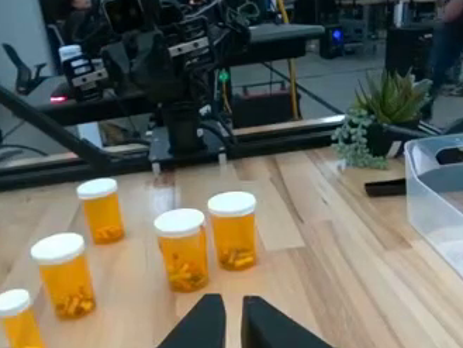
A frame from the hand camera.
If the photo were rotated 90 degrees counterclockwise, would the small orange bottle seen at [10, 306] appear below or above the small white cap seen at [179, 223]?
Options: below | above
below
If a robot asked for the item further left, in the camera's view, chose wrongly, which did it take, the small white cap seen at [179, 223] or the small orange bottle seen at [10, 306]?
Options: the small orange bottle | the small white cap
the small white cap
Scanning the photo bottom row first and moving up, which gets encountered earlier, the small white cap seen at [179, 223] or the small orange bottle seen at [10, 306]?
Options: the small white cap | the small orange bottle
the small orange bottle
